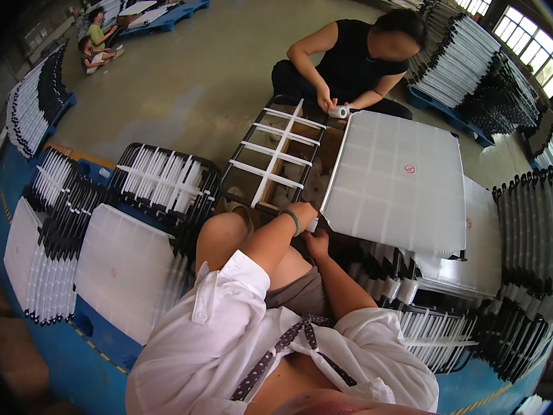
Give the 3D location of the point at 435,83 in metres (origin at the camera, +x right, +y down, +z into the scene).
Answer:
(1.280, -1.027, 1.147)

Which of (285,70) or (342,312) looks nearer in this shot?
(342,312)

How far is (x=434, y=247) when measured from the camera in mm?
463

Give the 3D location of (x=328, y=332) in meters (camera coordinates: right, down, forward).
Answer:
(0.081, 0.199, 0.289)

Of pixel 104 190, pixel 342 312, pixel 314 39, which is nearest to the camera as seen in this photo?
pixel 342 312

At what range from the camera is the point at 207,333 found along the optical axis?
0.206 metres

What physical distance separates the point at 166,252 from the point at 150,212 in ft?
0.812

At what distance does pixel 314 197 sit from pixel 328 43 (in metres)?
0.703

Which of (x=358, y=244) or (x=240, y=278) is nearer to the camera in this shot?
(x=240, y=278)

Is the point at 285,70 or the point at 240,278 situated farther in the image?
the point at 285,70

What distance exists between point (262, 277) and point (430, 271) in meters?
0.487

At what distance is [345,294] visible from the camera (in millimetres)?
429

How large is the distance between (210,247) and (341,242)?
51.4 centimetres

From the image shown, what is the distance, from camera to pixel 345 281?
0.456 m

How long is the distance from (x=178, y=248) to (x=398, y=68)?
4.044 feet

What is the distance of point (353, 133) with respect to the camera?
2.354ft

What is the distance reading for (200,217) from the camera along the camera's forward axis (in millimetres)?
815

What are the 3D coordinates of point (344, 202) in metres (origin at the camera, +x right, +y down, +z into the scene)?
(0.199, -0.016, 0.600)

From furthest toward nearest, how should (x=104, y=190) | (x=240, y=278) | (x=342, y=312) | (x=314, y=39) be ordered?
(x=104, y=190) > (x=314, y=39) > (x=342, y=312) > (x=240, y=278)

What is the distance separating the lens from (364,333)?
0.986 feet

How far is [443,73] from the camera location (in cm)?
104.0

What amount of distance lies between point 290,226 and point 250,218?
20.09 inches

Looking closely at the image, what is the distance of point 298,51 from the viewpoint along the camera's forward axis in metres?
0.714
